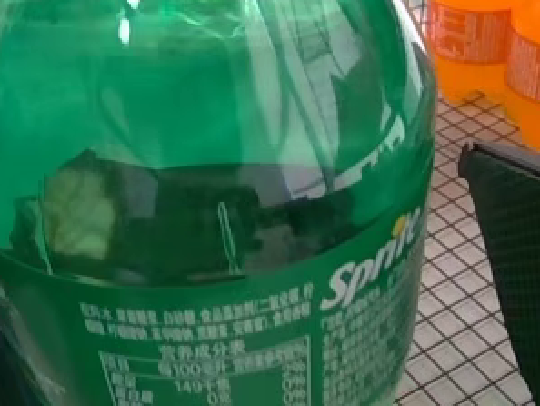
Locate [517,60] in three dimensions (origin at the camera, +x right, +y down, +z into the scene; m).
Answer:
(0.128, -0.075, 0.393)

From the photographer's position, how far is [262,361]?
7.8 centimetres

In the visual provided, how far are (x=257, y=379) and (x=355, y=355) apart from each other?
0.040ft

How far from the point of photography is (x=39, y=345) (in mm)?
85

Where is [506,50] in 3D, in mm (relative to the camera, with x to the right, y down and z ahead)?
(130, -86, 417)

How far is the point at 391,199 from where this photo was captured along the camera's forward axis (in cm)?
7.7

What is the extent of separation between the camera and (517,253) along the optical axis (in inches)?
3.65

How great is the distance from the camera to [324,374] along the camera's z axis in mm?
83

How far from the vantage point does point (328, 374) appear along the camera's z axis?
0.274ft

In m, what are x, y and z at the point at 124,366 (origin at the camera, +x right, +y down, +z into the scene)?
(-0.016, 0.018, 0.079)

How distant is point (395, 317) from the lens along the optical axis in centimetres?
9.1

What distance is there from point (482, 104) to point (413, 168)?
0.378m

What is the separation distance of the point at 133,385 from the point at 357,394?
0.027 m

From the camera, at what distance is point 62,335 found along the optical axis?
0.080 metres

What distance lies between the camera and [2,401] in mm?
104
